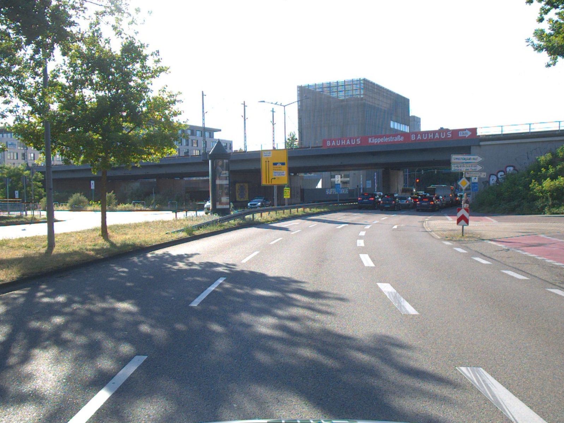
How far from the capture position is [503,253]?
1790 cm

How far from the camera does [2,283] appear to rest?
31.3 ft

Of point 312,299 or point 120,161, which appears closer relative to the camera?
point 312,299

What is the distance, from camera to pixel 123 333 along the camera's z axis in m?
6.81

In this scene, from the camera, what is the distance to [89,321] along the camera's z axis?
734 cm

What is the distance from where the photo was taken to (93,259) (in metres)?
13.5

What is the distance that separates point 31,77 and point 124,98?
23.4 ft

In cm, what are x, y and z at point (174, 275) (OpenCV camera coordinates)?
(-227, 130, 1205)

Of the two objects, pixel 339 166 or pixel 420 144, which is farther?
pixel 339 166

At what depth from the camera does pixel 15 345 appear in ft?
20.2

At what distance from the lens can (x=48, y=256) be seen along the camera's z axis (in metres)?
14.2

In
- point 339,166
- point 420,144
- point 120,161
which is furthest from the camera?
point 339,166

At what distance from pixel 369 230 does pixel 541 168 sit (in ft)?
87.0

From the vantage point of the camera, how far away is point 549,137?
53373mm

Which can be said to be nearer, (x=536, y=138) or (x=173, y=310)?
(x=173, y=310)

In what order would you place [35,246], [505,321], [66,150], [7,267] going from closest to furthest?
[505,321], [7,267], [35,246], [66,150]

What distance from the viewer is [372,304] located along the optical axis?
9.11 meters

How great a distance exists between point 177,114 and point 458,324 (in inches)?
694

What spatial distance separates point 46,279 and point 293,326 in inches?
231

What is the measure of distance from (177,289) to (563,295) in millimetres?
6955

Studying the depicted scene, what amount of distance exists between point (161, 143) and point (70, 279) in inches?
396

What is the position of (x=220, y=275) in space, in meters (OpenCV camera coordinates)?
(-1.33, 1.31, 12.23)

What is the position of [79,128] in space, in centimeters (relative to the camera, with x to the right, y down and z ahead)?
(-709, -277, 1995)
